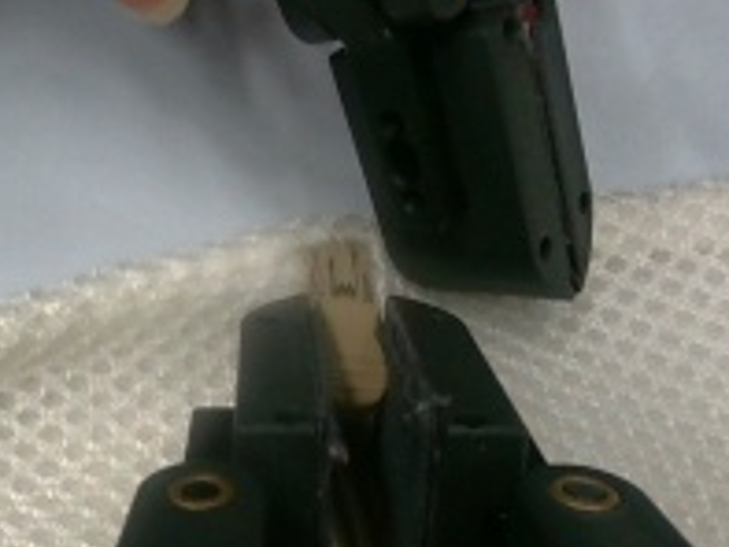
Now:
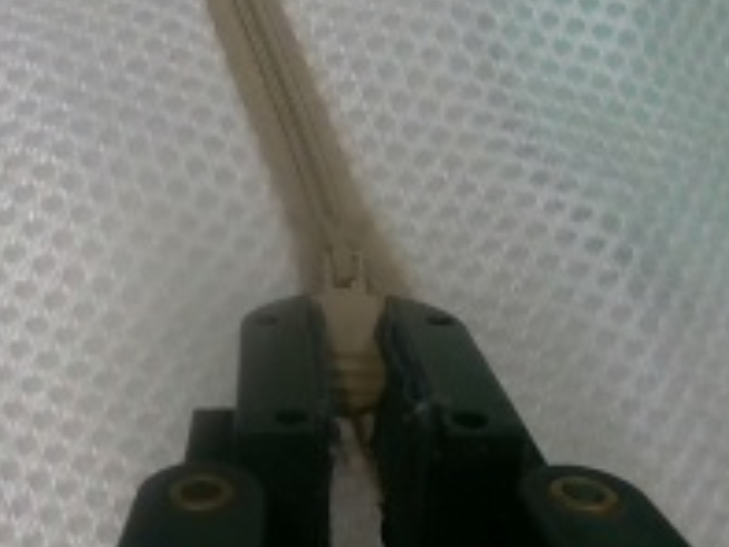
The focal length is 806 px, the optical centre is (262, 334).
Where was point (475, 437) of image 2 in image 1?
on the gripper
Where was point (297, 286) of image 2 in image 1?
moved
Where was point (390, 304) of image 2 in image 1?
on the gripper
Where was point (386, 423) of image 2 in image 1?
on the gripper
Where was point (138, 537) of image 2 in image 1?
on the gripper
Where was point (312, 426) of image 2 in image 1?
on the gripper
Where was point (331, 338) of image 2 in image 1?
on the gripper
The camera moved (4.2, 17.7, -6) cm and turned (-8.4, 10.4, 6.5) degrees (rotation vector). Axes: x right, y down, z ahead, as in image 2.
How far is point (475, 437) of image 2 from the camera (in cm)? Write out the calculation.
Match in image 1: it moves with the camera, so can't triangulate
Depth ~ 7.3 cm
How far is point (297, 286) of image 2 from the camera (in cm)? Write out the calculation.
Match in image 1: it moved, so can't triangulate
Depth ~ 11.2 cm
